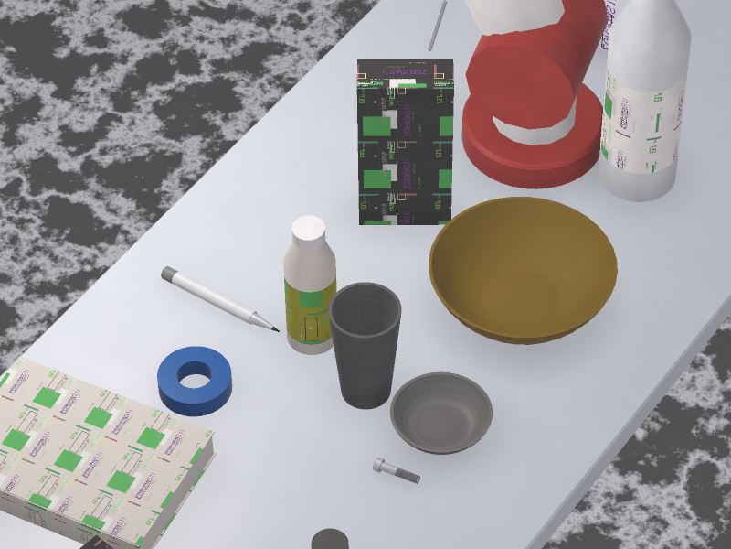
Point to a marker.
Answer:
[215,297]

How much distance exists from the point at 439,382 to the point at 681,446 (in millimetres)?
805

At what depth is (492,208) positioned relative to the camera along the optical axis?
8.464ft

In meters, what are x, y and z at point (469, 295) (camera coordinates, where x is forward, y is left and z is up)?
(2.562, -0.097, -0.019)

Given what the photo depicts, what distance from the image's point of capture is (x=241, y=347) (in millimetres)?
2531

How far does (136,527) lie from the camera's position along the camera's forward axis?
2.356 m

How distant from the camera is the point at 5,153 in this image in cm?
354.6

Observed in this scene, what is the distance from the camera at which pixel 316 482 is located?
242.6 centimetres

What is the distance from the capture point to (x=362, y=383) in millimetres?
2448

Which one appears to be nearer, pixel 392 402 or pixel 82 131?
pixel 392 402

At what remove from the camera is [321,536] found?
218.1 cm

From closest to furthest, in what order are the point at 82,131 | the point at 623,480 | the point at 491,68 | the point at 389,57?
the point at 491,68
the point at 389,57
the point at 623,480
the point at 82,131

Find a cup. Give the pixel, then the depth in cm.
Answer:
(365, 341), 239.5 cm

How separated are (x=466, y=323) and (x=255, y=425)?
21.3 centimetres

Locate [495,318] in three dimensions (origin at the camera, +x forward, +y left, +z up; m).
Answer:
(2.546, -0.122, -0.041)

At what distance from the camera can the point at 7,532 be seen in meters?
2.393

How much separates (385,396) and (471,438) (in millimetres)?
91

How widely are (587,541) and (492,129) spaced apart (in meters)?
0.656

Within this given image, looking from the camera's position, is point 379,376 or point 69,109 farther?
point 69,109
